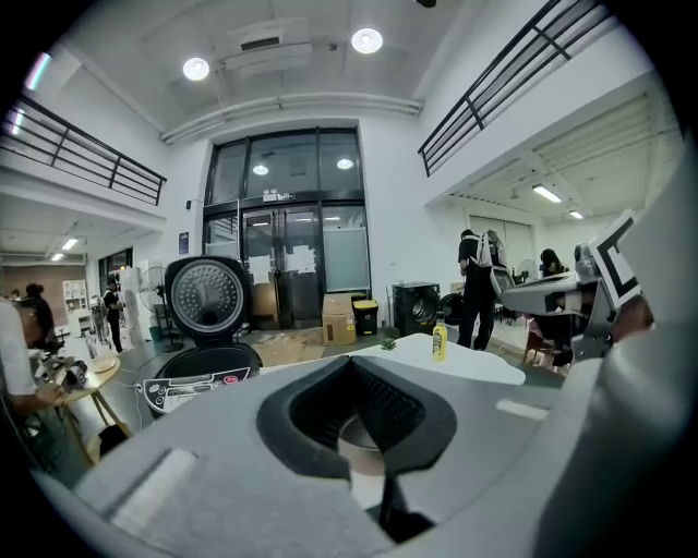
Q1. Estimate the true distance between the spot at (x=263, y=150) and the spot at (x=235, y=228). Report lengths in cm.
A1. My estimate is 187.6 centimetres.

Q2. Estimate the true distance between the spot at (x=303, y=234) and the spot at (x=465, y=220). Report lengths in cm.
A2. My estimate is 350.0 centimetres.

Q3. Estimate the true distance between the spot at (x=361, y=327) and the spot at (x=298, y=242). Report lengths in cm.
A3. My estimate is 195.3 centimetres.

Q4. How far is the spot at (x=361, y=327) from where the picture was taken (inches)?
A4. 104.4 inches or so.

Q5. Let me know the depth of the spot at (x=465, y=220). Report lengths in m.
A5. Looks like 3.112 metres.

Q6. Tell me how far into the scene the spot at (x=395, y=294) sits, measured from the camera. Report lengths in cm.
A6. It's about 254.8 centimetres away.

